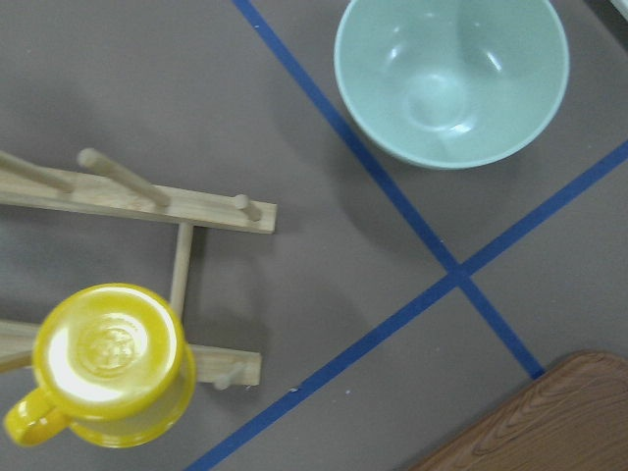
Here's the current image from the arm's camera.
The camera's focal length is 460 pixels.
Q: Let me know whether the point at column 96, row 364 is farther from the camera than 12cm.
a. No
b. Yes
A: b.
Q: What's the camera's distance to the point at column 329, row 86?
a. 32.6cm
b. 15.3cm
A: a.
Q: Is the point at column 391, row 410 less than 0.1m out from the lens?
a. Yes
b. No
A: b.
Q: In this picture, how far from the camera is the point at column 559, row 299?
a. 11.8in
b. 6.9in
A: a.
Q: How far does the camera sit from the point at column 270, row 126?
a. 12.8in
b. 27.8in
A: a.
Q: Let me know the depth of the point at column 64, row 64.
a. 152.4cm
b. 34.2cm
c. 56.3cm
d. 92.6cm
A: b.
